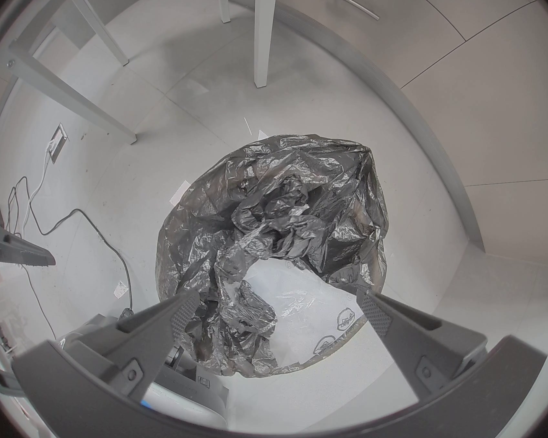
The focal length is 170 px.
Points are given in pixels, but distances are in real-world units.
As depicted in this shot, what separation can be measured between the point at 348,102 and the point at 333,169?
43.1 cm

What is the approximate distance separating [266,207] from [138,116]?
499 millimetres

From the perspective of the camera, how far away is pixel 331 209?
141 millimetres

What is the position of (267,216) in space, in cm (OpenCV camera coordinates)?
(-0.4, -0.2, 11.8)

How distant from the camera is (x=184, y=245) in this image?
0.437 feet

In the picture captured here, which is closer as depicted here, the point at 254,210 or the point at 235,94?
the point at 254,210

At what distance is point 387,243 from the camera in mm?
441

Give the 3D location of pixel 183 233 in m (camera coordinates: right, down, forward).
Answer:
(-0.077, 0.013, 0.131)

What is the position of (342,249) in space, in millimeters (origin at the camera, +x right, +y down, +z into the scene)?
(63, 28, 146)

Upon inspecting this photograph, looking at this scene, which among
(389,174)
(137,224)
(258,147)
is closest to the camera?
(258,147)

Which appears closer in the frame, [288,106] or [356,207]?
[356,207]

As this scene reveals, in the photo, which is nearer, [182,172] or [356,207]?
[356,207]

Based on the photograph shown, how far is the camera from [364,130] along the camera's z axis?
408mm

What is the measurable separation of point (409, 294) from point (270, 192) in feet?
2.212

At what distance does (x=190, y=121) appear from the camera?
349 millimetres

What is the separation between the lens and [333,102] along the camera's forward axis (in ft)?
1.282

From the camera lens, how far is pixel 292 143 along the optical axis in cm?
14.3

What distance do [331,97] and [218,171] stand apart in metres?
0.451

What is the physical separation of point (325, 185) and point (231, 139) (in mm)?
320

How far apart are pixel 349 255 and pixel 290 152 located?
0.351 ft

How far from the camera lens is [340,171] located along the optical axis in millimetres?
136

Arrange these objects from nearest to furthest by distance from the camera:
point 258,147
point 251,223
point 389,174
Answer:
1. point 251,223
2. point 258,147
3. point 389,174

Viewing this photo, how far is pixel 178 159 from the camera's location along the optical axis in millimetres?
353
